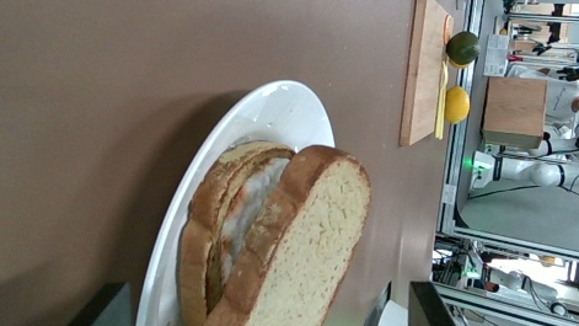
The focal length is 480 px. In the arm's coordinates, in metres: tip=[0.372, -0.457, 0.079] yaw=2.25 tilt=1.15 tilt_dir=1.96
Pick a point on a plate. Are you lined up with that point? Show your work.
Plate: pixel (259, 113)
Spot straight below the gripper: (90, 233)
Gap right in the picture ≈ 0.107 m
Gap up in the picture ≈ 0.020 m
Picture right, in the arm's axes = (cos(yaw), sin(yaw)) = (cos(2.25), sin(2.25)) = (-0.628, 0.778)
Picture up, in the arm's axes = (-sin(yaw), cos(yaw)) = (-0.778, -0.628)
Move = gap right × picture right + gap up × picture up = 0.107 × (-0.628, 0.778) + 0.020 × (-0.778, -0.628) = (-0.083, 0.071) m
New position = tip + move = (0.372, -0.457) + (-0.083, 0.071) = (0.289, -0.386) m
Length of the move = √((-0.083)² + 0.071²) = 0.109 m
Lined up (within 0.02 m)? 0.109 ≥ 0.02, so no
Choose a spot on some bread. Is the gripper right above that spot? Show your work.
Bread: pixel (303, 279)
Spot straight below the gripper: (90, 233)
Gap right in the picture ≈ 0.082 m
Gap up in the picture ≈ -0.066 m
Picture right, in the arm's axes = (cos(yaw), sin(yaw)) = (cos(2.25), sin(2.25)) = (-0.628, 0.778)
Picture up, in the arm's axes = (-sin(yaw), cos(yaw)) = (-0.778, -0.628)
Move = gap right × picture right + gap up × picture up = 0.082 × (-0.628, 0.778) + (-0.066) × (-0.778, -0.628) = (0.000, 0.105) m
New position = tip + move = (0.372, -0.457) + (0.000, 0.105) = (0.372, -0.352) m
Length of the move = √(0.000² + 0.105²) = 0.105 m
Lined up (within 0.02 m)? 0.105 ≥ 0.02, so no
